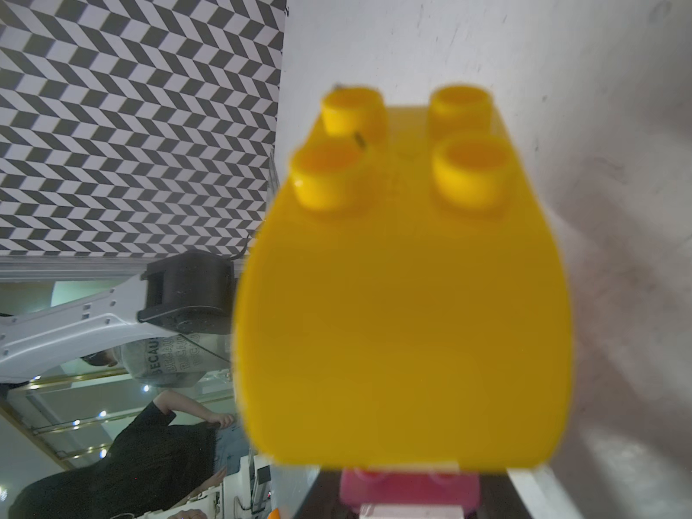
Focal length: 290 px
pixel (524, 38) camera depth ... 84 millimetres.
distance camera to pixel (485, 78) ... 98 millimetres.
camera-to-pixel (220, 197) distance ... 660 millimetres.
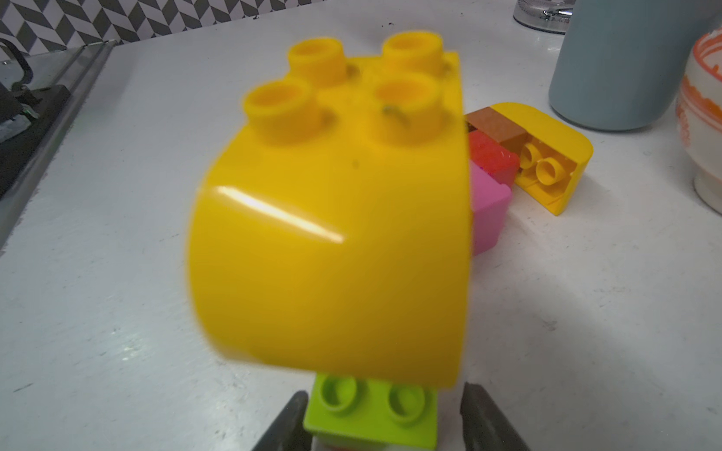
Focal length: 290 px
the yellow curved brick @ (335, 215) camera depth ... 44 millimetres.
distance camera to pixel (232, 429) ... 101 millimetres.
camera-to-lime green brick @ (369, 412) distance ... 77 millimetres.
